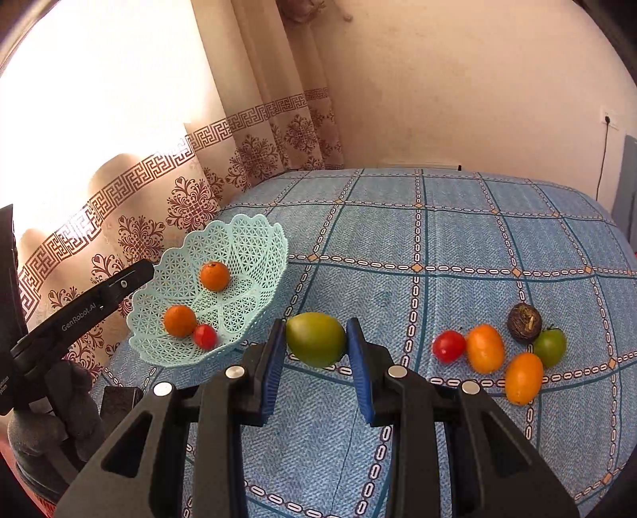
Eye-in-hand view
On the screen, which way vertically is the pale lattice basket at (253,247) from the red tomato at (448,348)? Up or down? Return JSON.
=> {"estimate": "up"}
With the green fruit at (315,335) as the destination, does the dark round fruit at (518,320) travel closer to the camera or farther from the camera? Return JSON.
=> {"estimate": "closer"}
Which direction, right or left, would a robot push the green fruit at (315,335) to get it to the dark round fruit at (518,320)? Return JSON.
=> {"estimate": "right"}
Is the pale lattice basket at (253,247) to the left or right of the red tomato at (448,348) in the image? Return JSON.
=> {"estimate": "left"}
